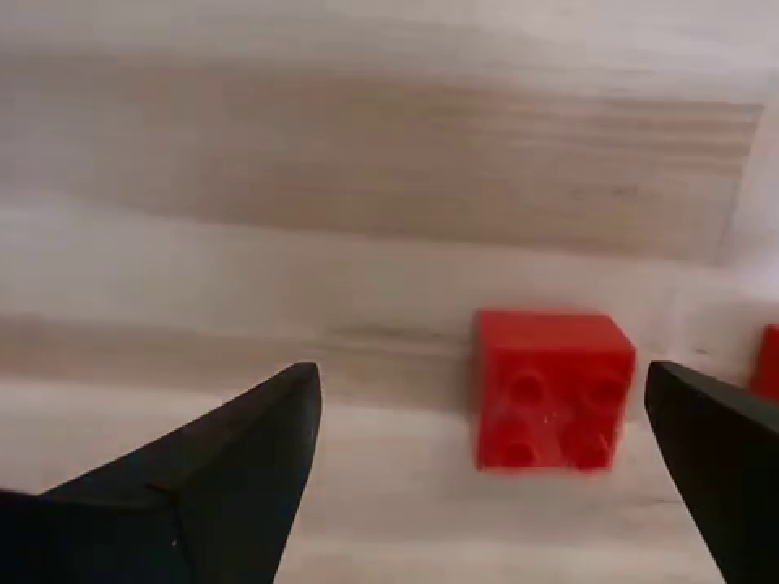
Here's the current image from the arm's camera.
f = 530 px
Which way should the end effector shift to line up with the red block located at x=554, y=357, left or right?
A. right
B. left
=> A
